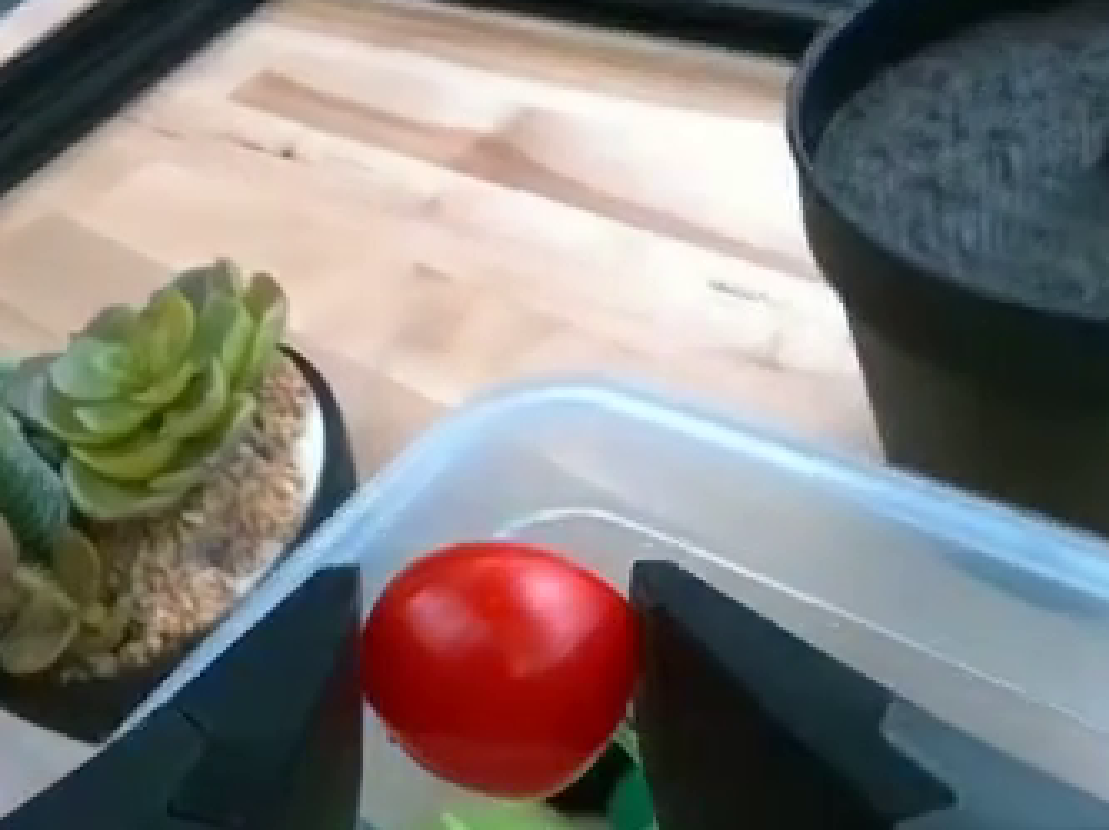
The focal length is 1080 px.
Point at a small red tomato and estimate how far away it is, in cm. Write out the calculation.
Location: (501, 635)
Edges: (374, 604), (619, 726)
Size in the image = sqrt((619 - 374)**2 + (726 - 604)**2) = 274 px
Actual size ~ 2.5 cm
Depth = focal length * actual size / size in the image = 1080 * 2.5 / 274 = 9.9 cm
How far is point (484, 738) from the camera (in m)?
0.097
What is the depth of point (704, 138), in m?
0.366
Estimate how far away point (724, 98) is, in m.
0.378
